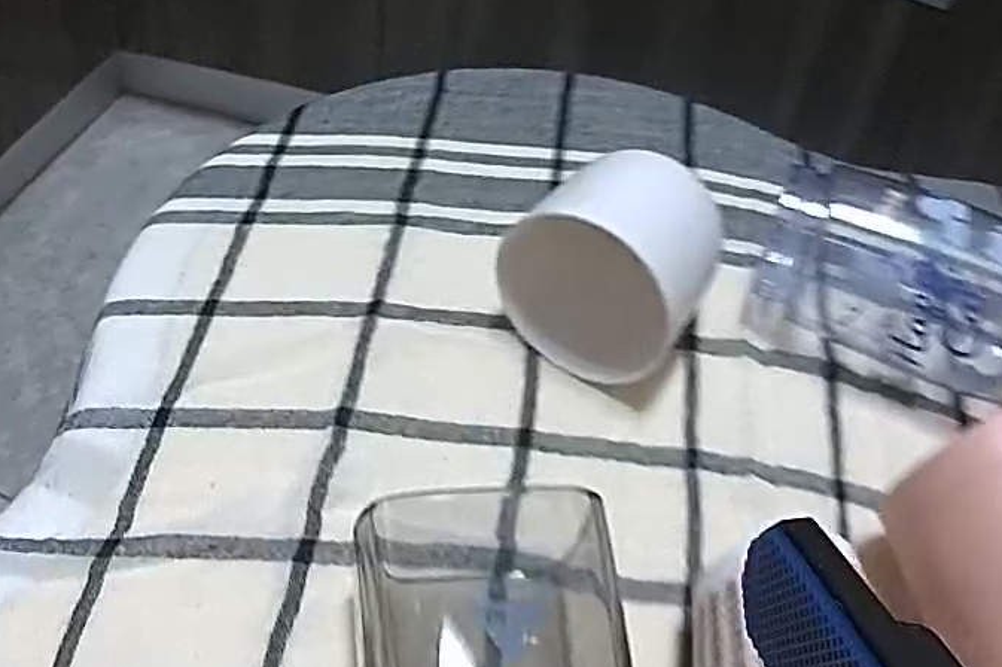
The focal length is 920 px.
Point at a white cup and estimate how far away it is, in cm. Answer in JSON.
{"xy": [605, 268], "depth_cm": 29.2}
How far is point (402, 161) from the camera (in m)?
0.413
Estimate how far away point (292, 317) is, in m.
0.343
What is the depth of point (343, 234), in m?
0.377
